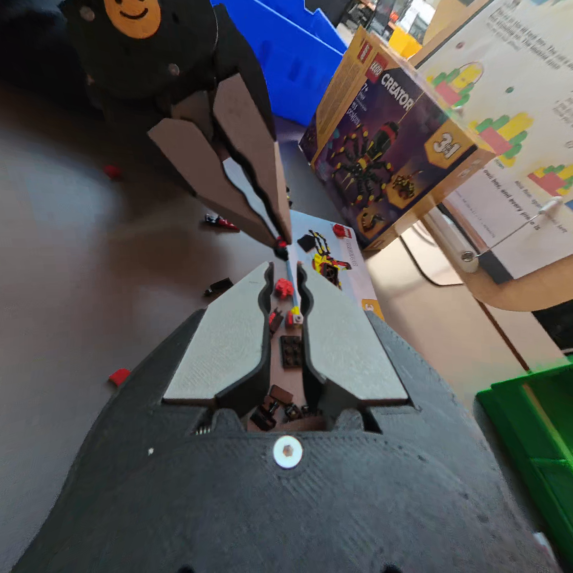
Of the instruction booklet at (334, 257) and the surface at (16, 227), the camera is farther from the instruction booklet at (334, 257).
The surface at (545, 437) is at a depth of 20.2 cm.
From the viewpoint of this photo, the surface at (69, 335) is 13.1 cm away.
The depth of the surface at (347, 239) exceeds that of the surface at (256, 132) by 14.5 cm.
